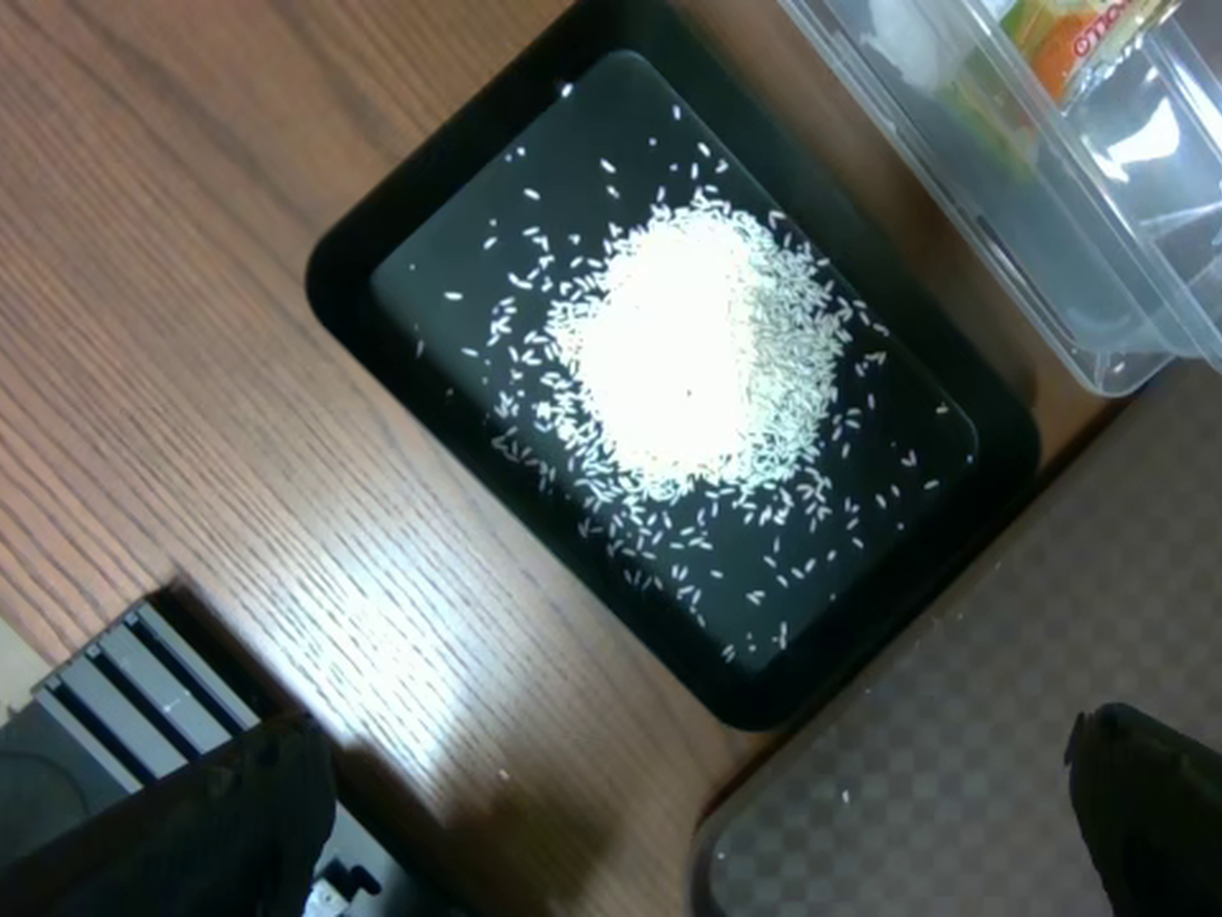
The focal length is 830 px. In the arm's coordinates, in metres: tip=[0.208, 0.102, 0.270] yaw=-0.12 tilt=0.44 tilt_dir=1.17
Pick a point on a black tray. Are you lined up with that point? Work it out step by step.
Black tray: at (619, 85)
Spot straight below the gripper: (614, 510)
Offset right in the image ≈ 0.002 m
Offset up in the image ≈ 0.188 m
Image right, in the arm's axes = (cos(yaw), sin(yaw)) = (cos(-0.12), sin(-0.12)) = (0.993, -0.120)
Image up, in the arm's axes = (-sin(yaw), cos(yaw)) = (0.120, 0.993)
Move = offset right × image right + offset up × image up = 0.002 × (0.993, -0.120) + 0.188 × (0.120, 0.993) = (0.025, 0.186) m
New position = tip + move = (0.208, 0.102) + (0.025, 0.186) = (0.233, 0.288) m
Length of the move = √(0.025² + 0.186²) = 0.188 m
Lined up (within 0.02 m)? 0.188 ≥ 0.02, so no
